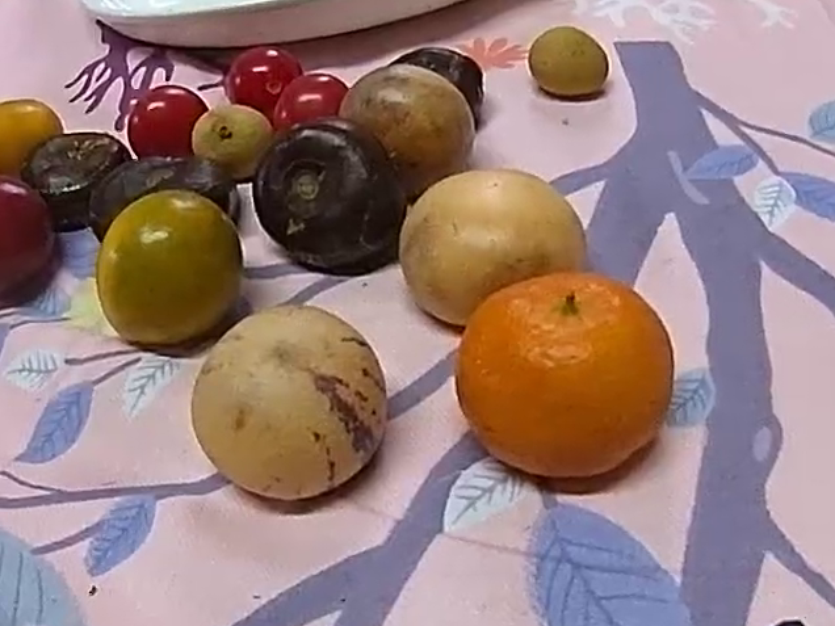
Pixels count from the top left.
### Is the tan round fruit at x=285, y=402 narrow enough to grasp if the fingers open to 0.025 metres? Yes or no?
No.

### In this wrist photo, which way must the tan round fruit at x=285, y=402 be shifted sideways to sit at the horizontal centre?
right

